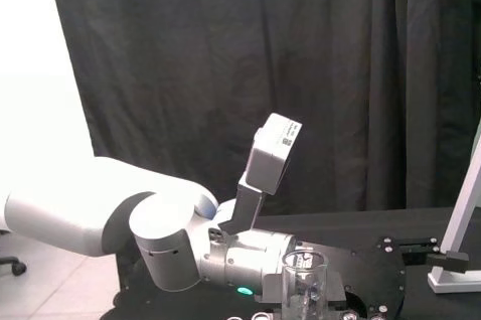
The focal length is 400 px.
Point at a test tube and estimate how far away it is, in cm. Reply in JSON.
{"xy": [304, 298], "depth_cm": 14.6}
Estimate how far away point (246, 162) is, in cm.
121.9
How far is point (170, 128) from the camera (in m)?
1.238
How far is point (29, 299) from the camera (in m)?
1.694
